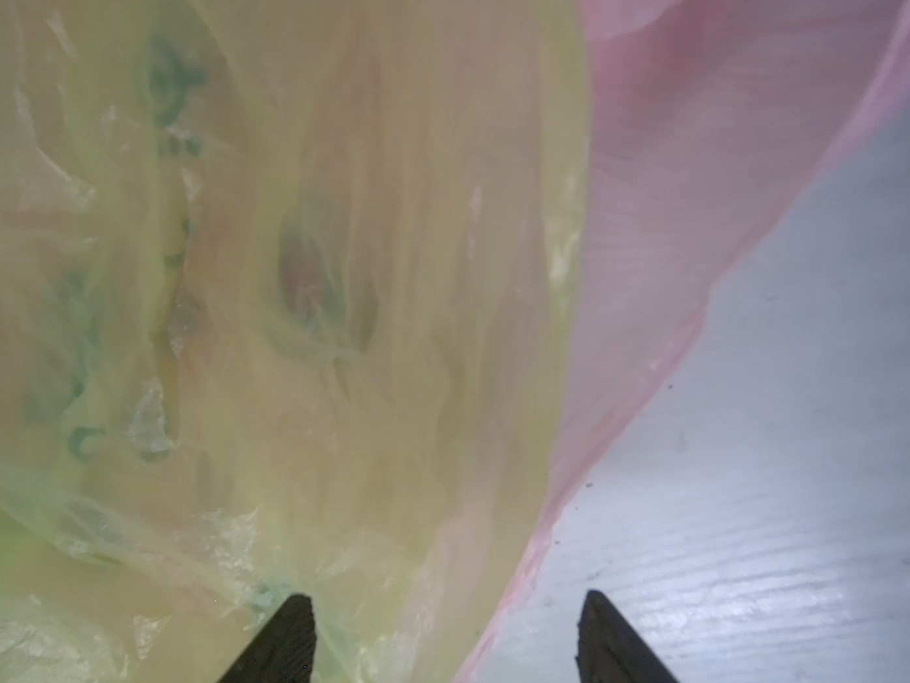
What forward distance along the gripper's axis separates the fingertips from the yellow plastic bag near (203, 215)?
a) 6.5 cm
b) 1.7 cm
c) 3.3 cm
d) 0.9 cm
a) 6.5 cm
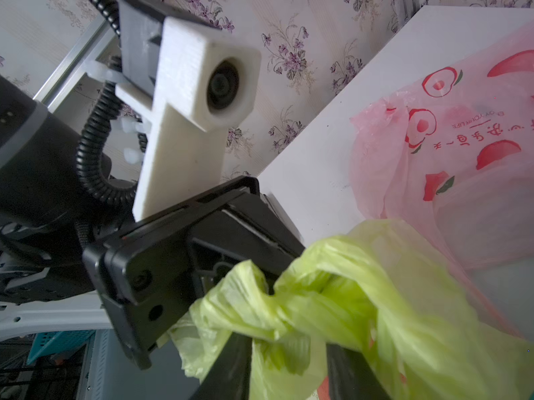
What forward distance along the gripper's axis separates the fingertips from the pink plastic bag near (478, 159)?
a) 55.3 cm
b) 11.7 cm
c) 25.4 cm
c) 25.4 cm
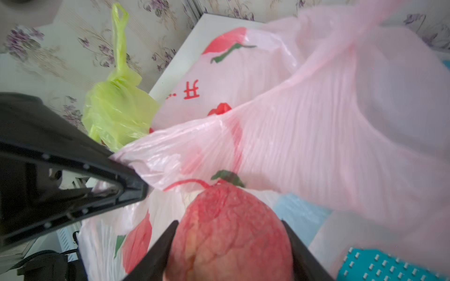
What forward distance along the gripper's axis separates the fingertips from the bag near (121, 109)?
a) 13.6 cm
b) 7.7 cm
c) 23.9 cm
c) 23.9 cm
